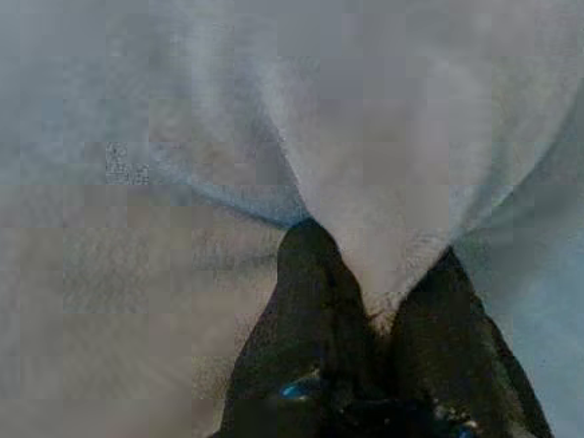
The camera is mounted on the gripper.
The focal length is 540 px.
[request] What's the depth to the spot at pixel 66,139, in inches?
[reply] Depth: 3.9 in.
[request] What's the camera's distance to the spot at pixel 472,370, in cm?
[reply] About 6.3 cm from the camera.
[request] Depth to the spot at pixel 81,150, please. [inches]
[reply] 3.9 in or so.
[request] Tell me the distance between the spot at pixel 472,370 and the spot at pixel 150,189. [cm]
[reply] Straight line: 6.4 cm.
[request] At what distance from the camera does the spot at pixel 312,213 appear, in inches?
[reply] The depth is 3.3 in.
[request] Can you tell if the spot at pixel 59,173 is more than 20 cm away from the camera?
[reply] no
